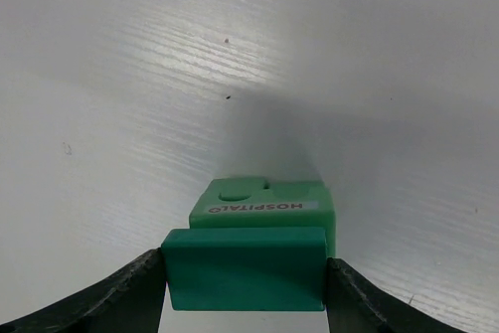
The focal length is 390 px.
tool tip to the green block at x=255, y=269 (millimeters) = 9
